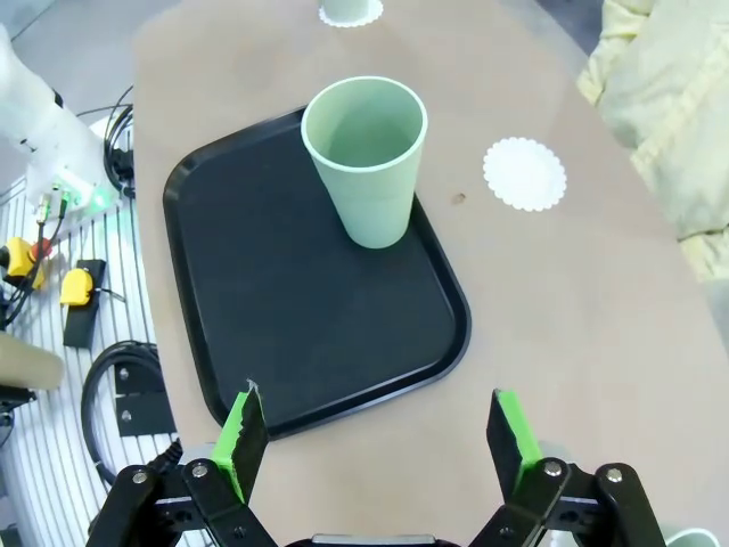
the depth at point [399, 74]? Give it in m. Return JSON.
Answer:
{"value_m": 0.480}
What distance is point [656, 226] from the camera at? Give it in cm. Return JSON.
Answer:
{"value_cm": 39.7}
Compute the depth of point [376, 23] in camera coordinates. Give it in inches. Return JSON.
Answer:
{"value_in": 20.3}
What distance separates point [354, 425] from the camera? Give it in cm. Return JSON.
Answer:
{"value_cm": 36.3}
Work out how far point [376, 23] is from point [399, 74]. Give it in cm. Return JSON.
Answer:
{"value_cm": 12.0}
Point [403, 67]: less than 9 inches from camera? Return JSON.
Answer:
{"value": false}
